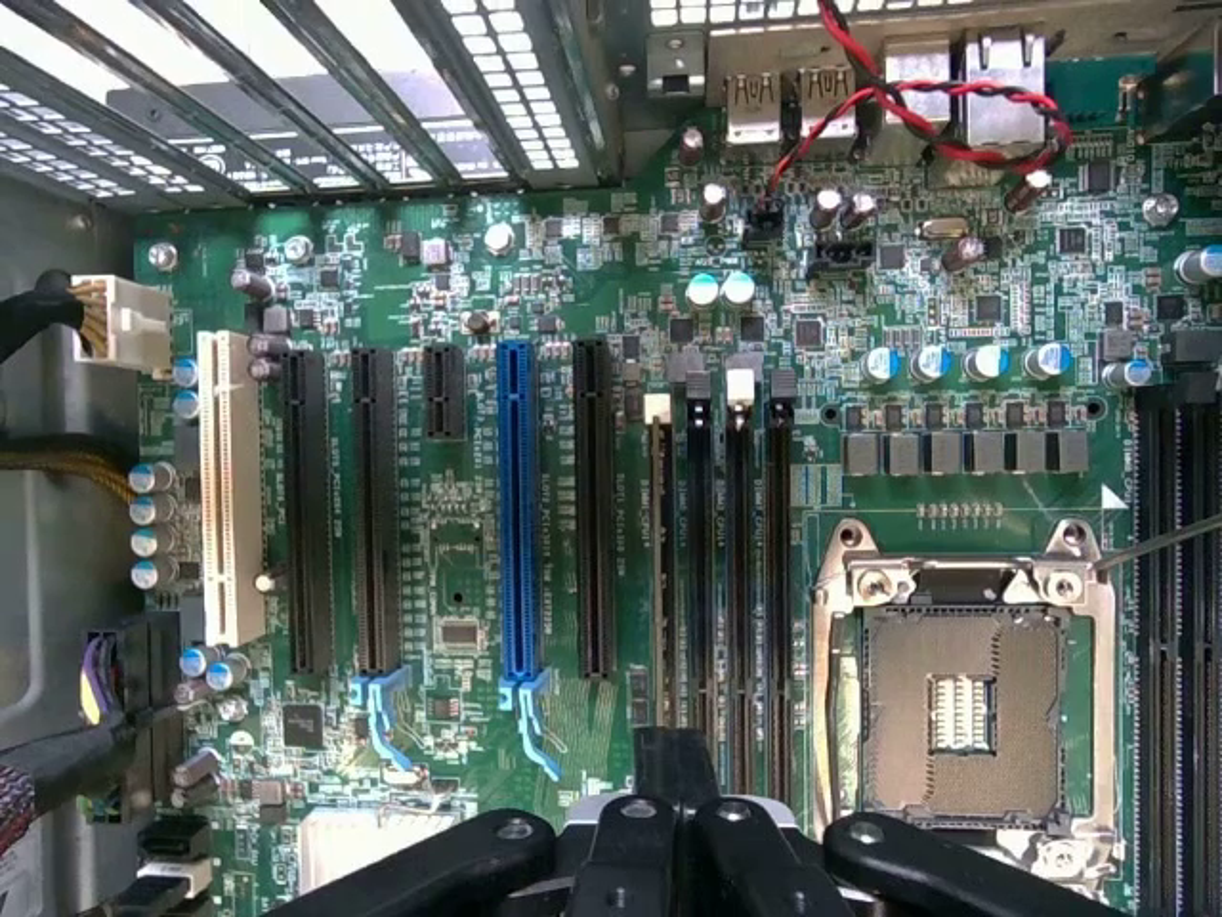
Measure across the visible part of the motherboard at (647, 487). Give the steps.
True size ≈ 27.2 cm
Opposite edges: (166, 491), (1168, 484)
Size in pixels = √((1168 − 166)² + (491 − 484)²) = 1002 px
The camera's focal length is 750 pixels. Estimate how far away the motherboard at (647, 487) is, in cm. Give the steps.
Distance from the camera = focal length × true size ÷ size in pixels = 750 × 27.2 ÷ 1002 = 20.4 cm
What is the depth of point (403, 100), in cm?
15.8
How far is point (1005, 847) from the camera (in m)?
0.195
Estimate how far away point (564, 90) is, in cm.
15.1
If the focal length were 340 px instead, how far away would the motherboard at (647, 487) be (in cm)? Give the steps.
Distance from the camera = focal length × true size ÷ size in pixels = 340 × 27.2 ÷ 1002 = 9.2 cm
